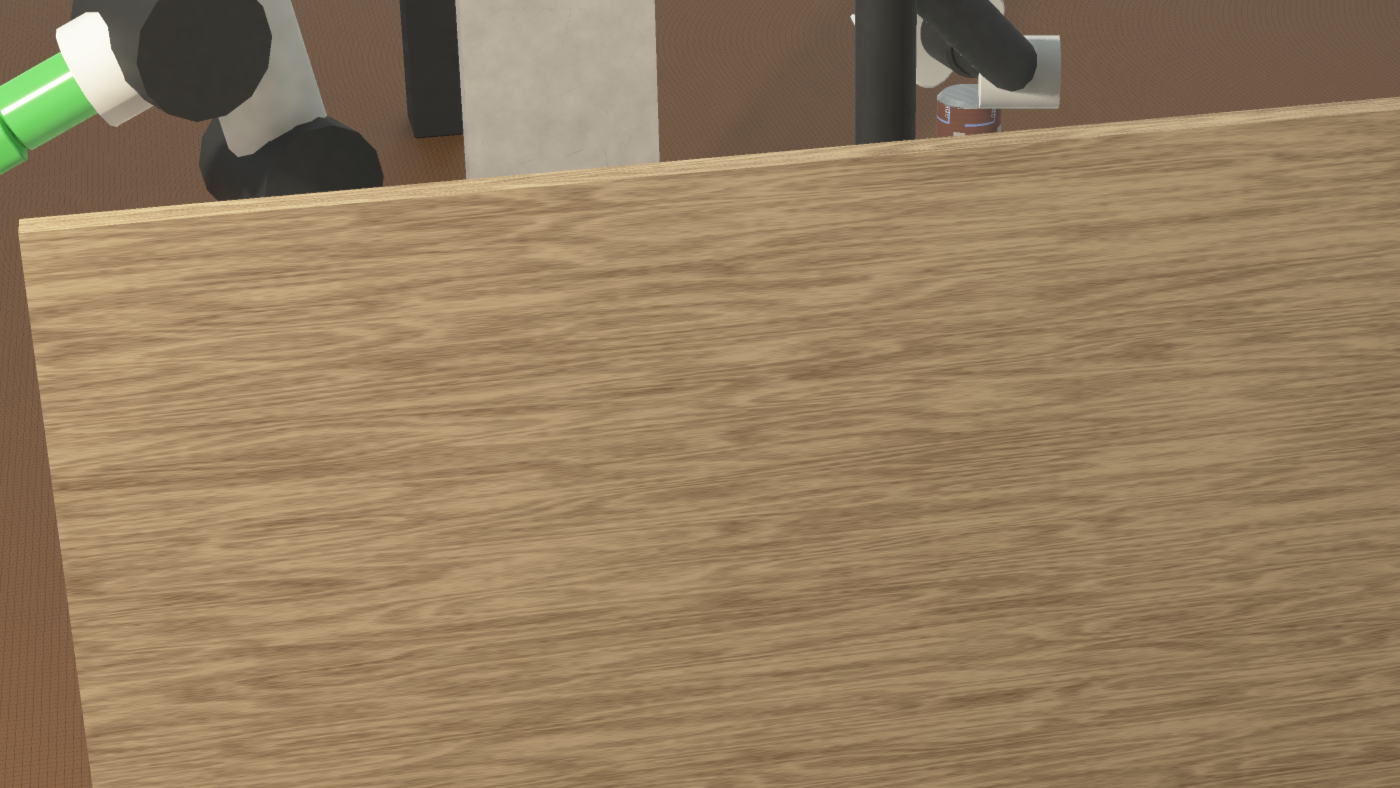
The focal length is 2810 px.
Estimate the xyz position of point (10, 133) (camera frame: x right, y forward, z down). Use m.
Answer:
(-0.494, 2.014, -0.186)

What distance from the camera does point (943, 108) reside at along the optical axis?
2.310m

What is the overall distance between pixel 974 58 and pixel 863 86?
0.500 feet

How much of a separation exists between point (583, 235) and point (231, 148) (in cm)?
80.0

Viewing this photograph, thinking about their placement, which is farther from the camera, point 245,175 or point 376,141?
point 376,141

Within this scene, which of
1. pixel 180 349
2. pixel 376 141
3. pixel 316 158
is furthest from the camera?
pixel 376 141

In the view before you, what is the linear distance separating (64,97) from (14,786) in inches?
60.85

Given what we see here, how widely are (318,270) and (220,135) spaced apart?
2.653 feet

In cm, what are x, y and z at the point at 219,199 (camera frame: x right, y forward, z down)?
(-38.4, 224.9, -15.5)

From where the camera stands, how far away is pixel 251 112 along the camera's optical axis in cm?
215.9

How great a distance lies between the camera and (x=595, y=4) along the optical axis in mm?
3941

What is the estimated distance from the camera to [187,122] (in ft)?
18.061

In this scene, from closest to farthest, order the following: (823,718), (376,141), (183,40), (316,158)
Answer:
1. (823,718)
2. (183,40)
3. (316,158)
4. (376,141)

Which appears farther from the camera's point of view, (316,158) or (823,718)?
(316,158)

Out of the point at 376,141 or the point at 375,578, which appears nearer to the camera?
the point at 375,578

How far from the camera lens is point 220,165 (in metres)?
2.216

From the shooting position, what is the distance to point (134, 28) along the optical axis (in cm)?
195.7

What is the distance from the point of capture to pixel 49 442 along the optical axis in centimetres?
145.7

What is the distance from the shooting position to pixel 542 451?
4.966 ft

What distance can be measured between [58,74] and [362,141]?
0.889ft

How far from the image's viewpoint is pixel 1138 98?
5506 mm

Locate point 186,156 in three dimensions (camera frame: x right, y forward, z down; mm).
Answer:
(-972, 5328, -450)

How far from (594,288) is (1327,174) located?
1.335ft
